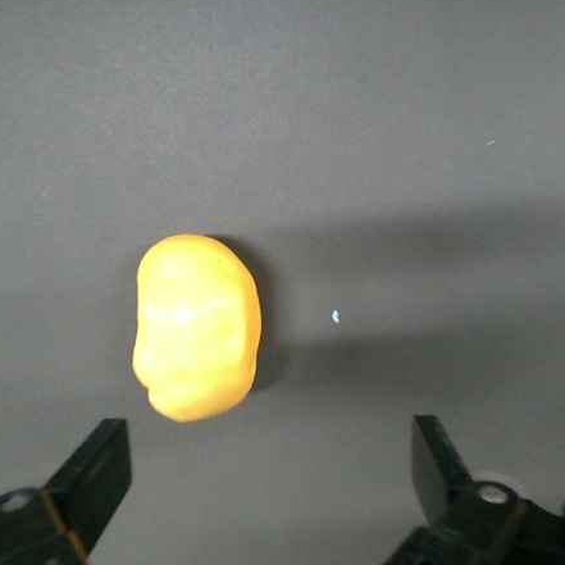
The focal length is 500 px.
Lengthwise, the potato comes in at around 9.3 centimeters.
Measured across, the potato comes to 6.1 centimeters.
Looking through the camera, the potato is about 23.6 centimeters away.
